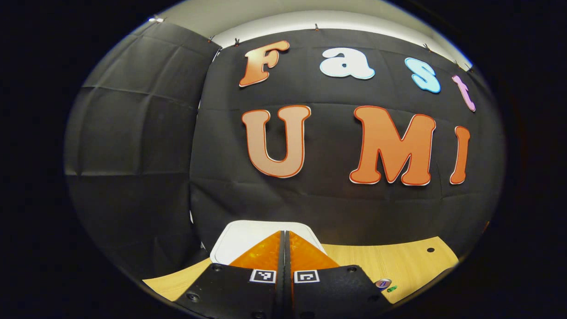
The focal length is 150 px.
closer one (the lid at <240, 238>, the point at <172, 175>) - The lid at <240, 238>.
farther target (the point at <392, 182>, the point at <181, 113>) - The point at <181, 113>.
real distance the point at <286, 151> to the lid at <240, 238> - 0.441 m.
which nearer the point at <356, 129> or the point at <286, 151> - The point at <356, 129>.
nearer to lens (the point at <329, 174> / the point at <227, 77>) - The point at <329, 174>.
distance between the point at <181, 113> and the point at <356, 129> - 0.857 m.
the point at <392, 182> / the point at <227, 77> distance - 1.084 m.
